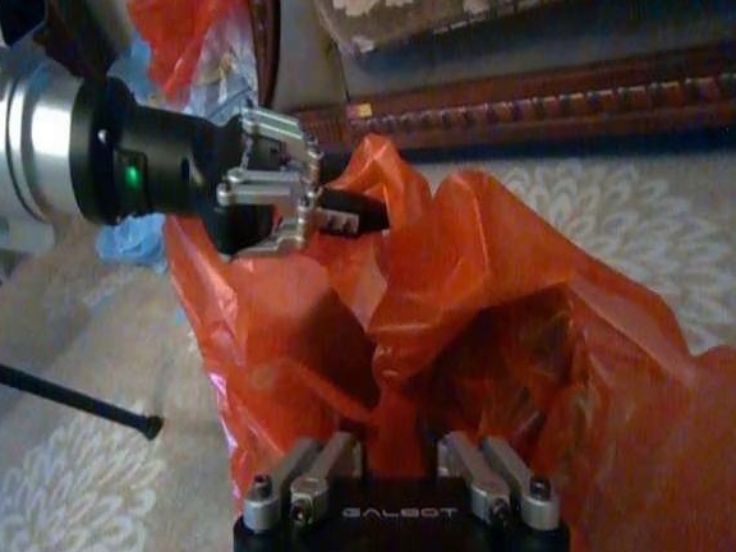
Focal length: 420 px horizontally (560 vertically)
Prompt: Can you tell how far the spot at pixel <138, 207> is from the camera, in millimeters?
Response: 254 mm

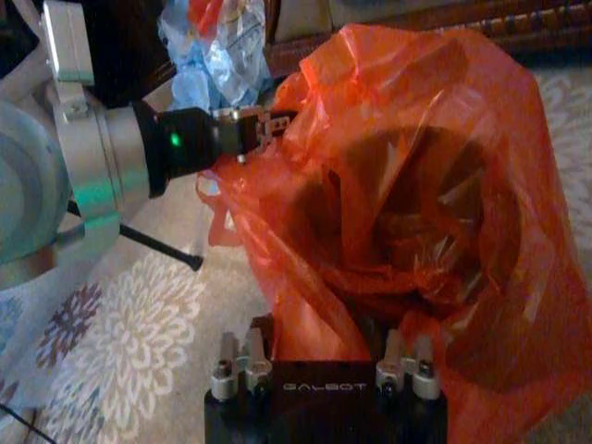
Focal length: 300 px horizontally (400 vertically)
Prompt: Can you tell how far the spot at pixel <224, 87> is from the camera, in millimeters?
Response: 1037 mm

